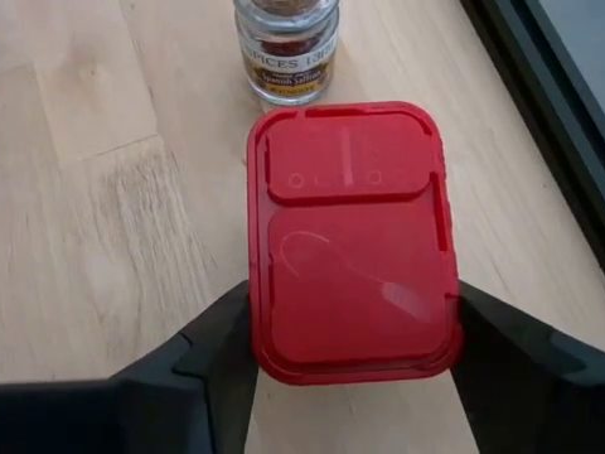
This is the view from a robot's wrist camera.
What's the depth to the spot at pixel (362, 380) (m)? Roughly is fine. Answer in JSON.
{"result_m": 0.09}
distance from the spot at pixel (382, 261) to the spot at pixel (437, 46) (m)? Roughly is fine. Answer in JSON.
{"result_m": 0.15}
What's the distance from my viewpoint to the spot at pixel (437, 46) (m)? Roughly is fine. Answer in JSON.
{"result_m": 0.20}
